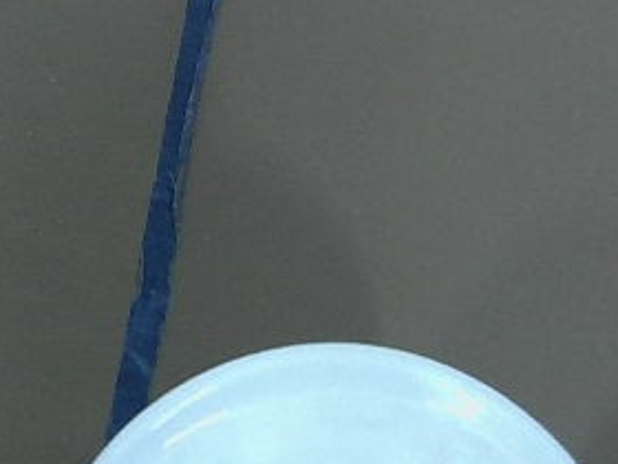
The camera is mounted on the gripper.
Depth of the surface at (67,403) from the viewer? 10.4 in
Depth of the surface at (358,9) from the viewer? 10.4 in
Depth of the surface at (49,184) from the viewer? 10.4 in
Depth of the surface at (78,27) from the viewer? 10.4 in
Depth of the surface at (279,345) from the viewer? 10.4 in
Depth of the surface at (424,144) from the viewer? 10.4 in
